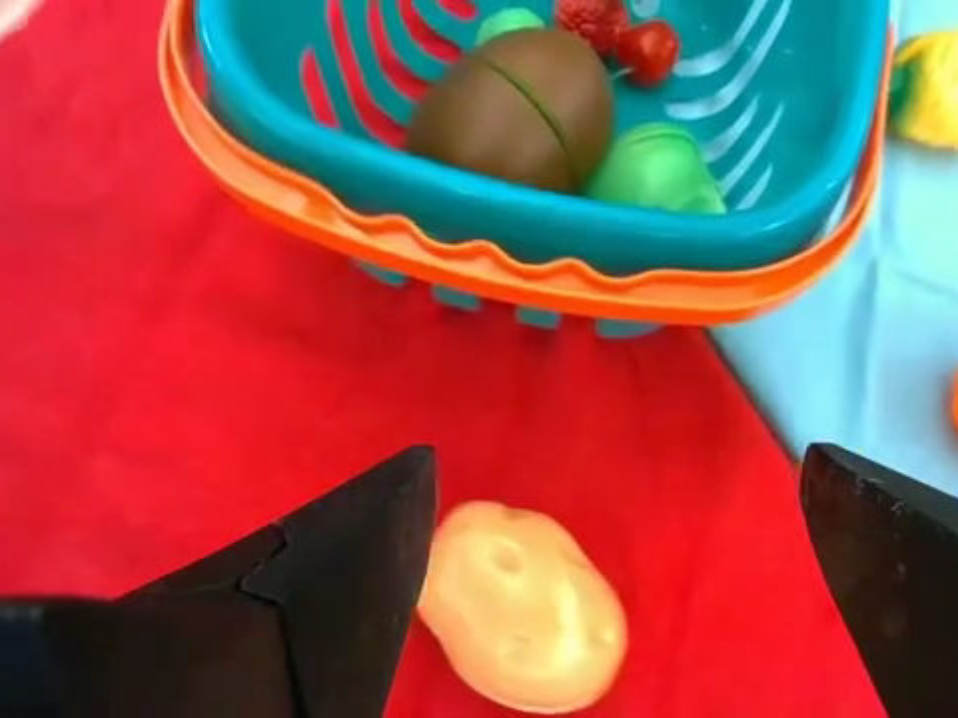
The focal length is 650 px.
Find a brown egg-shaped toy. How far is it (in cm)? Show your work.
Location: (513, 118)
Opposite edges: (441, 80), (611, 126)
Apparent size = sqrt((611 - 441)**2 + (126 - 80)**2) = 176 px
True size ~ 5.1 cm
Depth = focal length * true size / apparent size = 650 * 5.1 / 176 = 18.8 cm
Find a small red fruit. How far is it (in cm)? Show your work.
Location: (647, 50)
Opposite edges: (625, 65), (677, 39)
Apparent size = sqrt((677 - 625)**2 + (65 - 39)**2) = 58 px
True size ~ 2.4 cm
Depth = focal length * true size / apparent size = 650 * 2.4 / 58 = 26.9 cm
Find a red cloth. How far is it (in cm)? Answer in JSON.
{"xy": [164, 369], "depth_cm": 19.5}
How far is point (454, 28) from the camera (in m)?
0.269
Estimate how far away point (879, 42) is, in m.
0.152
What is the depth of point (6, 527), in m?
0.170
